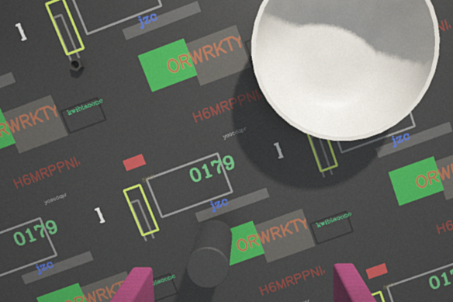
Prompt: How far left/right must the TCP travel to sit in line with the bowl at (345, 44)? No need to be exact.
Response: Close to 8 cm right.

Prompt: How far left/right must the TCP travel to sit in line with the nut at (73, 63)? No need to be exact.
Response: Close to 15 cm left.

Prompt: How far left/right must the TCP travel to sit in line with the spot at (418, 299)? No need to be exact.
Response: Close to 16 cm right.

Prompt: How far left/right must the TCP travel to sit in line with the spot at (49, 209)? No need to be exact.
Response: Close to 18 cm left.

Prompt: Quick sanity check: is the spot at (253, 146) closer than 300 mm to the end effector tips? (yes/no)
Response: yes

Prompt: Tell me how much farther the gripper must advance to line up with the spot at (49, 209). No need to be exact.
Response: About 13 cm.

